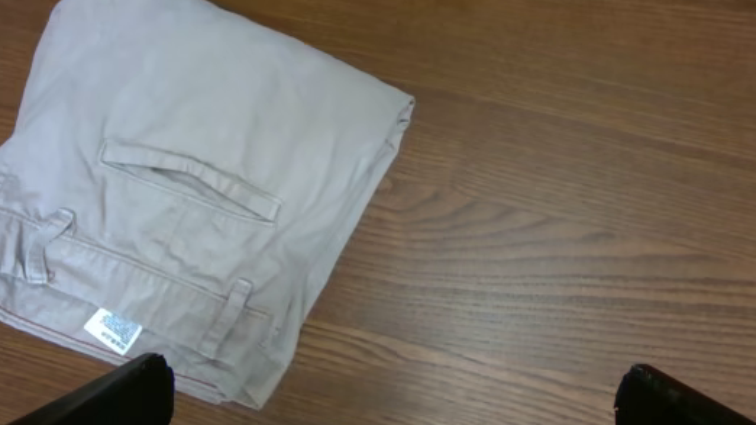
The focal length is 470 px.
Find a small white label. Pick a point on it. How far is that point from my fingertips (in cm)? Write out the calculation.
Where the fingertips would meet: at (393, 381), depth ~ 9.5 cm
Small white label: at (109, 327), depth ~ 32.3 cm
Ahead = object depth - fingertip depth = 32.3 - 9.5 = 22.8 cm
Right of the fingertips ~ -19.9 cm
Down from the fingertips ~ 4.4 cm
Straight-line distance = sqrt(ahead**2 + right**2 + down**2) = sqrt(22.8**2 + (-19.9)**2 + 4.4**2) = 30.6 cm
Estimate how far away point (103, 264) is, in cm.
32.3
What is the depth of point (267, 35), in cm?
35.7
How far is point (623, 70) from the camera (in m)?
0.419
